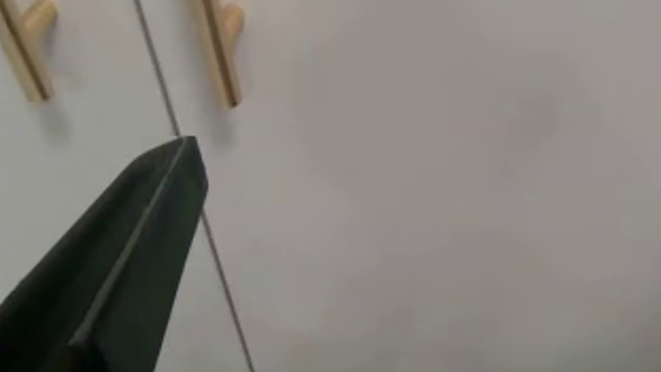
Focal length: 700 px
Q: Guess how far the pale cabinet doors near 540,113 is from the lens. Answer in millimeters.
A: approximately 248 mm
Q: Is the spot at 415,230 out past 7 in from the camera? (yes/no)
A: yes
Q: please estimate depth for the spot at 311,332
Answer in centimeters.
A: approximately 37.6 cm
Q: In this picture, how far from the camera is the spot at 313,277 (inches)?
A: approximately 13.3 in
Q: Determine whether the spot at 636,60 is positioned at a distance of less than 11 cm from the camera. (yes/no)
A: no
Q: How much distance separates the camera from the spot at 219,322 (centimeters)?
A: approximately 37.7 cm
